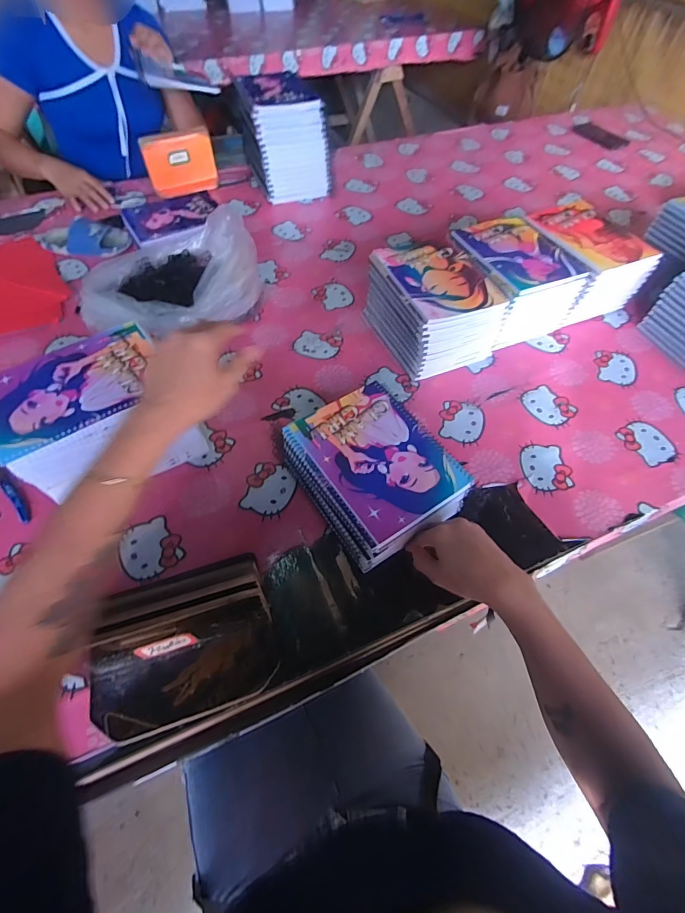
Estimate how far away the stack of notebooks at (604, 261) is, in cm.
79.4
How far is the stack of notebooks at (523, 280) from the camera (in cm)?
75.9
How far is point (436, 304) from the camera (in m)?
0.65
